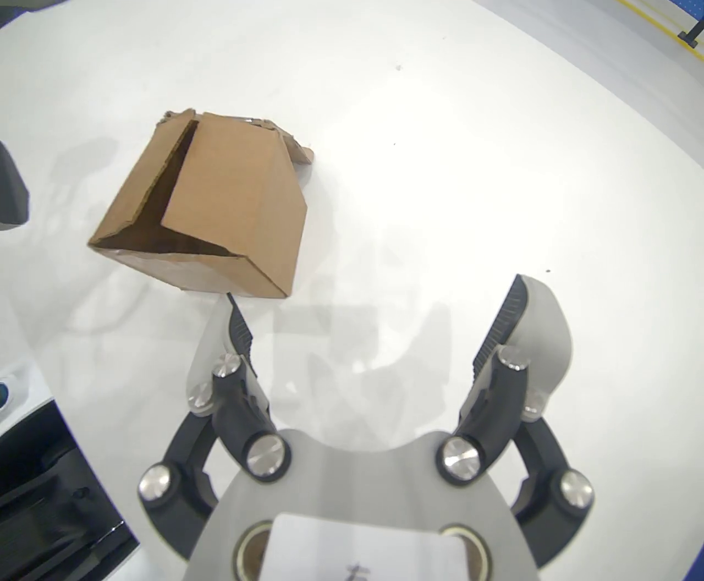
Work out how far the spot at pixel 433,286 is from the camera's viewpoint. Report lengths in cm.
Depth: 20.6 cm.
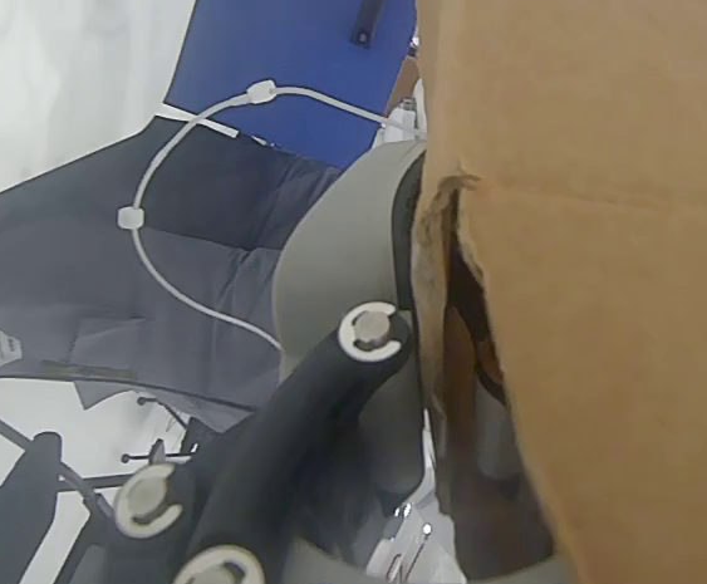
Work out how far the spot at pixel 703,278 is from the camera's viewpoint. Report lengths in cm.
Depth: 7.2 cm.
